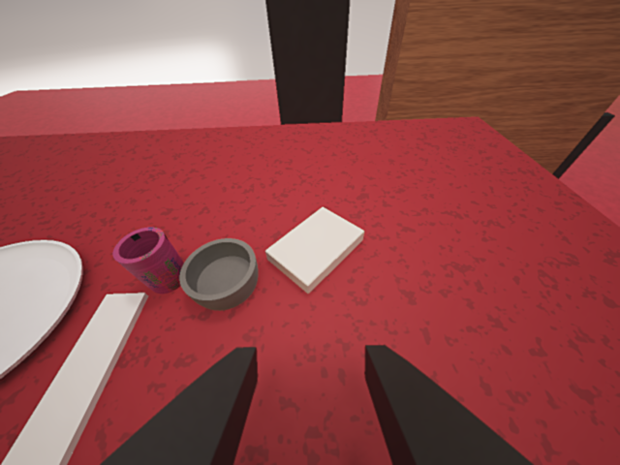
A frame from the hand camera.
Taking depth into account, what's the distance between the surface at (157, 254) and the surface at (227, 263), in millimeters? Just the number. 58
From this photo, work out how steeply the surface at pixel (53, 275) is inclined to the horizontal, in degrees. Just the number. 0
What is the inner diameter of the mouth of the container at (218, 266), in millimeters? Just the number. 52
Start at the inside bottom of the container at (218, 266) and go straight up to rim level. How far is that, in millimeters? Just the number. 19
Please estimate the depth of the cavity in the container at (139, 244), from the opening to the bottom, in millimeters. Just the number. 47
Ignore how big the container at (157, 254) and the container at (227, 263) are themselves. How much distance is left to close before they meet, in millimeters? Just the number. 7
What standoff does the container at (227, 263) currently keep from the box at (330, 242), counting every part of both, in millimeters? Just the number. 11
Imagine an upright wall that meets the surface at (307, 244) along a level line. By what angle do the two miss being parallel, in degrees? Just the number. 90
